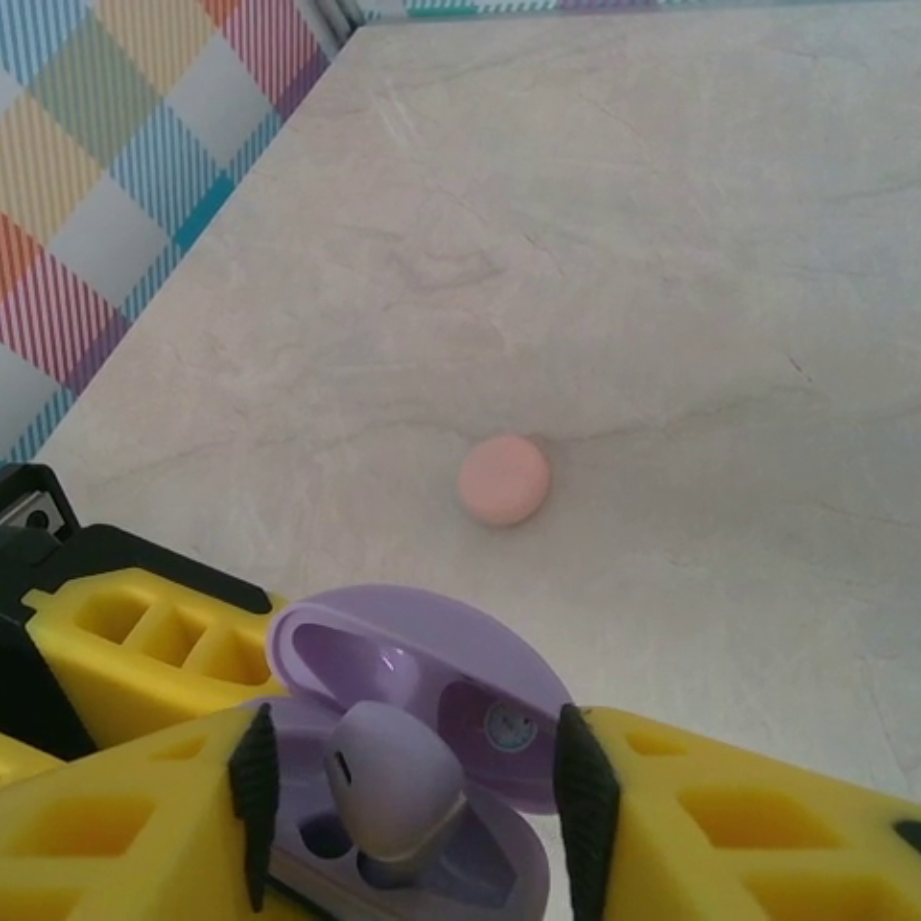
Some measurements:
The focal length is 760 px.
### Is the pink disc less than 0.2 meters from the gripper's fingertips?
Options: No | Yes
No

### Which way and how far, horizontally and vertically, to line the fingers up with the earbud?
left 0.002 meters, down 0.002 meters

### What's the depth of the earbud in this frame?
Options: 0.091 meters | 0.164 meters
0.091 meters

